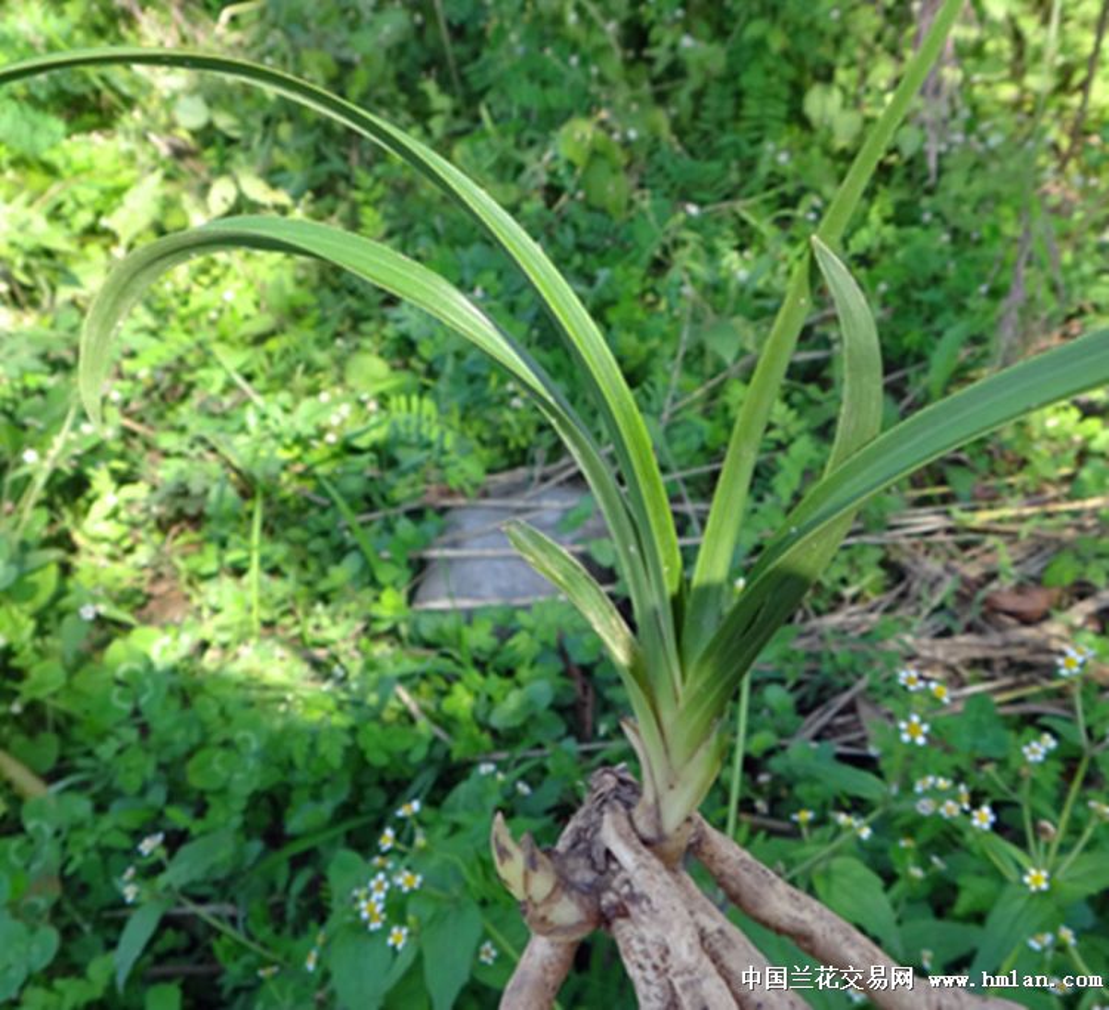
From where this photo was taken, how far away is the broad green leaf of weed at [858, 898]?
483 millimetres
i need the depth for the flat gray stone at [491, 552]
685 millimetres
